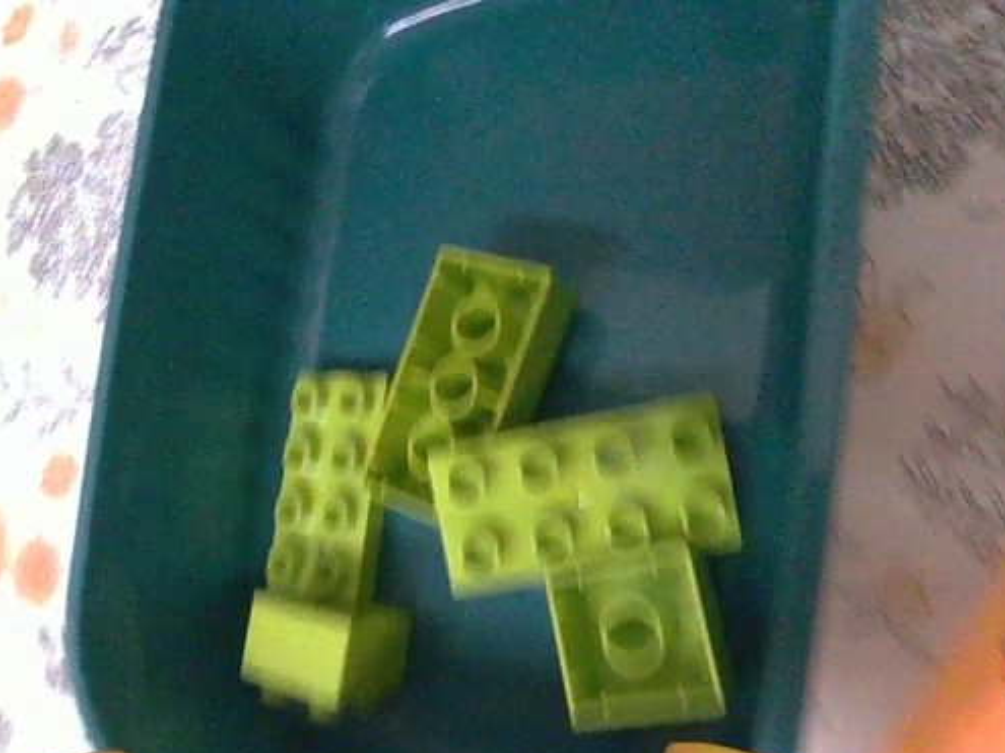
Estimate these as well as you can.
**I want to know how far the small lime brick located at <634, 618> is from the camera.**
16.5cm.

**I want to know how far the lime green brick located at <486, 339> is from the camera.**
19.6cm.

**I want to know how far the dark teal tub is from the camera.**
19.6cm.

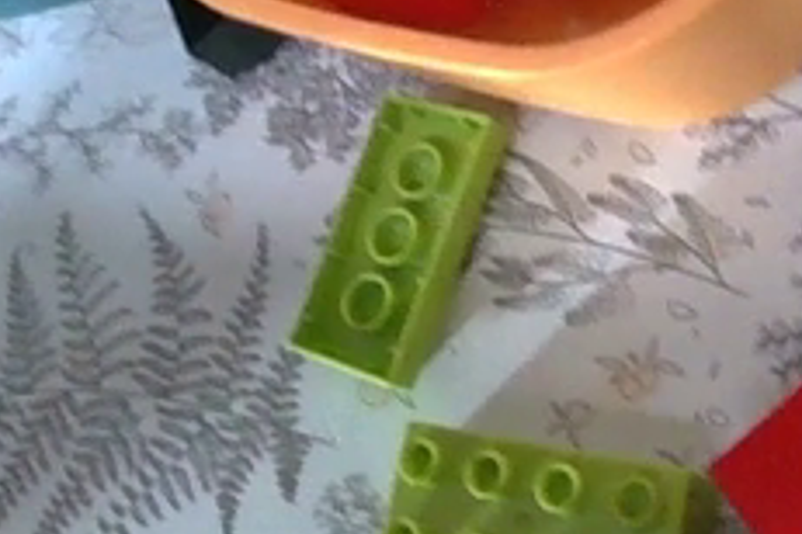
**I want to know how far the lime green brick located at <376, 317> is from the camera.**
30.3cm.

**I want to know how far the eight-stud lime brick located at <522, 525> is from the camera.**
26.0cm.

